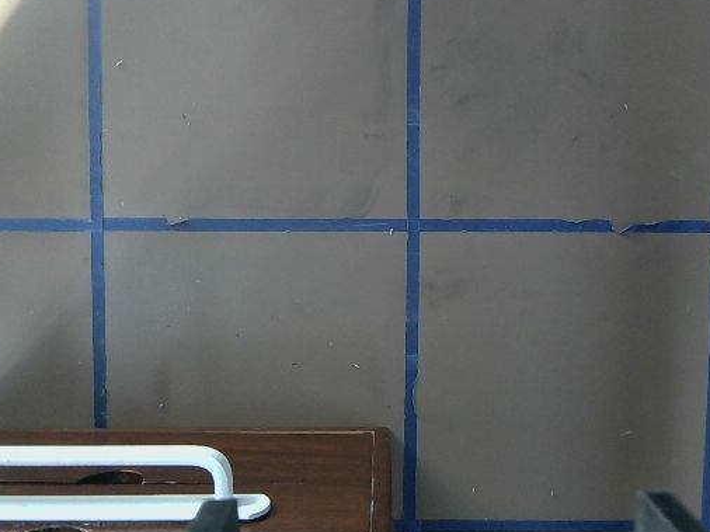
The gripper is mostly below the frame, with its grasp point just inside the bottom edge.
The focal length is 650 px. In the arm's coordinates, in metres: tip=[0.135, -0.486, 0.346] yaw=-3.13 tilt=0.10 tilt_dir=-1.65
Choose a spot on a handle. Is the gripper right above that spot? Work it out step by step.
Handle: pixel (105, 454)
Going straight down, the gripper lands at: (400, 345)
Error right in the picture: about -0.163 m
Error up in the picture: about -0.037 m
Picture right, in the arm's axes = (cos(yaw), sin(yaw)) = (cos(-3.13), sin(-3.13)) = (-1.000, -0.012)
Picture up, in the arm's axes = (-sin(yaw), cos(yaw)) = (0.012, -1.000)
Move = error right * picture right + error up * picture up = -0.163 * (-1.000, -0.012) + (-0.037) * (0.012, -1.000) = (0.163, 0.039) m
New position = tip + move = (0.135, -0.486) + (0.163, 0.039) = (0.298, -0.447) m
Distance to move = sqrt(0.163^2 + 0.039^2) = 0.168 m
Lined up (within 0.02 m)? 0.168 >= 0.02, so no
